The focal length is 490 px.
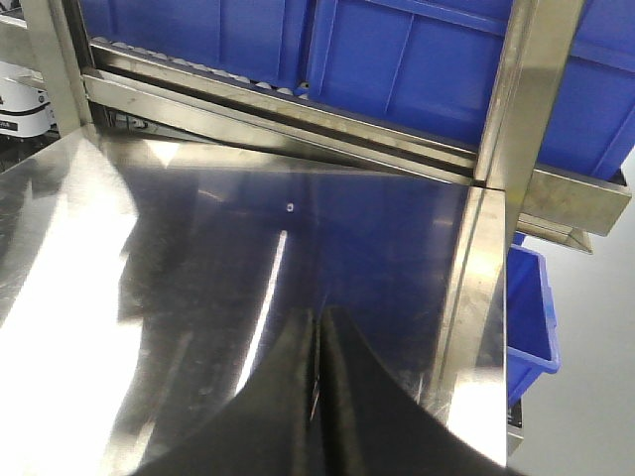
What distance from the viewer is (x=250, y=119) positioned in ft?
2.272

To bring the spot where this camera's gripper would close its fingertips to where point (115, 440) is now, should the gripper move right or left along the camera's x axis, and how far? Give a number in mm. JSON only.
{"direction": "left", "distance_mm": 136}

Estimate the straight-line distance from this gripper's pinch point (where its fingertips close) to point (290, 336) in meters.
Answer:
0.022

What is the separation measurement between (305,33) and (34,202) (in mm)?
431

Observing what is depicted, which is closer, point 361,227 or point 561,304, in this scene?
point 361,227

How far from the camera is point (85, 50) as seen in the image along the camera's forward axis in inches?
28.16

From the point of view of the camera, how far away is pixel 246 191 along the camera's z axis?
0.604m

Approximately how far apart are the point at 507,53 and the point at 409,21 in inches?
5.92

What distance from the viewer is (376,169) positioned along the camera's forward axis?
67.8 centimetres

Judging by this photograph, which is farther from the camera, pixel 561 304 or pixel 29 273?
pixel 561 304

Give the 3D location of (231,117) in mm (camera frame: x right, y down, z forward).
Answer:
(-119, -148, 688)

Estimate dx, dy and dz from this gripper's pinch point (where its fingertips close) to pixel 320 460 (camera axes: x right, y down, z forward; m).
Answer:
(0.003, 0.129, 0.209)

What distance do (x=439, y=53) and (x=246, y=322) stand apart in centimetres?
43.5

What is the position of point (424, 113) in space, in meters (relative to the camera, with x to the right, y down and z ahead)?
(0.152, -0.155, 0.697)

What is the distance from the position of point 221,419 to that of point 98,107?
2.550 ft

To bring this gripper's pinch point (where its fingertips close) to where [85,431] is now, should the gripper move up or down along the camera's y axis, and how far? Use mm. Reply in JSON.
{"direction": "down", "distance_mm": 113}

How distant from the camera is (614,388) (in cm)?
137.4

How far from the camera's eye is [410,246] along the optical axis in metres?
0.523

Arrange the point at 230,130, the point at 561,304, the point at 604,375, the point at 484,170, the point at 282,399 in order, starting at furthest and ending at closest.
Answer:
the point at 561,304
the point at 604,375
the point at 230,130
the point at 484,170
the point at 282,399

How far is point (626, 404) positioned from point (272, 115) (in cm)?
127.0

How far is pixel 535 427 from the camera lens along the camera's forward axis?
1265mm

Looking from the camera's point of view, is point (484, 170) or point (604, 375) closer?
point (484, 170)

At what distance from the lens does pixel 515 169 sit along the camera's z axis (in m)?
0.602

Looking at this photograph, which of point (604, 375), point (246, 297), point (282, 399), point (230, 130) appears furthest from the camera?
point (604, 375)

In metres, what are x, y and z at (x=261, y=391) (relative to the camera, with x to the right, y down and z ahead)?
(-0.009, 0.027, 0.080)

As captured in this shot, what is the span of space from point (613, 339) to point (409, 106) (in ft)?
4.114

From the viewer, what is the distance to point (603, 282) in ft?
5.742
